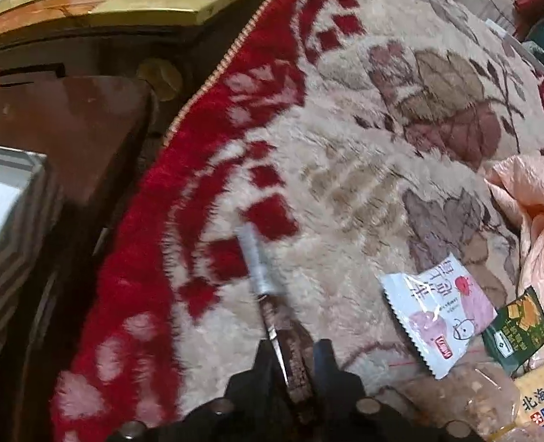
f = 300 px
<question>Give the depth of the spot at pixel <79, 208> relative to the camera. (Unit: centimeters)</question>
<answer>14.1 centimeters</answer>
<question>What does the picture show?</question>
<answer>A red and cream floral fabric with a thin dark stick-like object above a dark gripper, and a few small packets and a clear plastic item at the right.</answer>
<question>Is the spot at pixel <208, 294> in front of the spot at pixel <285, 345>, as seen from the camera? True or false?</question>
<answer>False</answer>
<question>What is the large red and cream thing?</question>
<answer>A patterned blanket</answer>
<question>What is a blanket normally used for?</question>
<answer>Keeping warm</answer>
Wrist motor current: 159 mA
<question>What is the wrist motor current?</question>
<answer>159 mA</answer>
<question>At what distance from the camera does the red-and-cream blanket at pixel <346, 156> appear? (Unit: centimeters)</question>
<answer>20.6 centimeters</answer>
